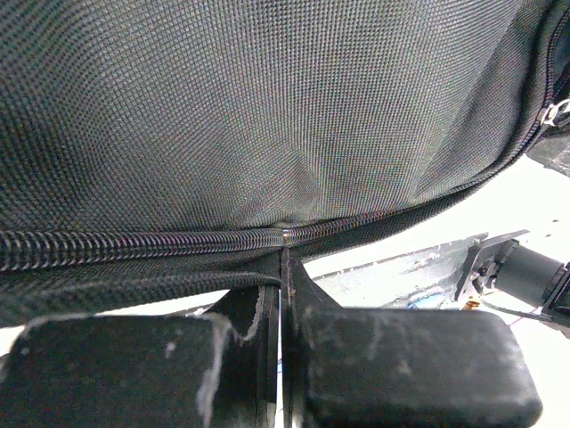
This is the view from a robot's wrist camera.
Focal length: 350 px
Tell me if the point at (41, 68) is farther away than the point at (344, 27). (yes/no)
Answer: No.
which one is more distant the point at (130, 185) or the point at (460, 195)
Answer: The point at (460, 195) is more distant.
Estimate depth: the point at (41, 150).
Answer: Approximately 84 millimetres.
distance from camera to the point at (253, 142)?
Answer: Roughly 112 millimetres from the viewpoint.
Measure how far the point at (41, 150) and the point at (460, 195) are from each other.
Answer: It comes to 169 millimetres.
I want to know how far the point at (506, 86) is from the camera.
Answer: The point at (506, 86) sits about 154 millimetres away.
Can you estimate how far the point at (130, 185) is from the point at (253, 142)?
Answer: Around 39 millimetres, point to point.
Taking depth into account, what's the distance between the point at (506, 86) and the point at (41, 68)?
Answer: About 173 millimetres apart.
